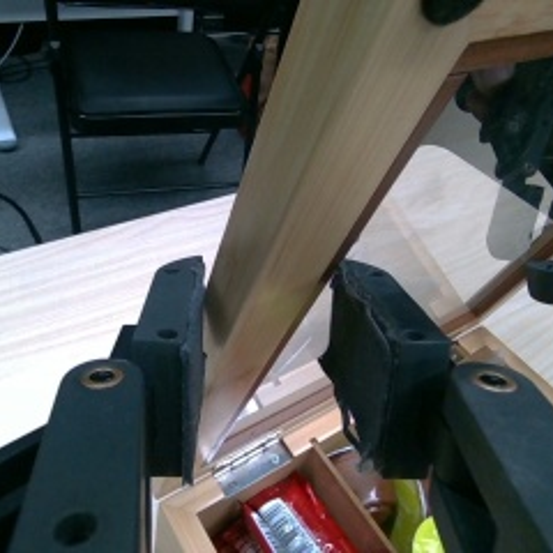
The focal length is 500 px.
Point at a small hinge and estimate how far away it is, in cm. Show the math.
Location: (240, 471)
Opposite edges: (219, 484), (284, 444)
Size in the image = √((284 − 219)² + (484 − 444)²) = 76 px
Physical size ≈ 3.7 cm
Distance = focal length × physical size / size in the image = 500 × 3.7 / 76 = 24.3 cm
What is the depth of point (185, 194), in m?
1.526
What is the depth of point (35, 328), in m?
0.360
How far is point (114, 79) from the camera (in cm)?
109.0
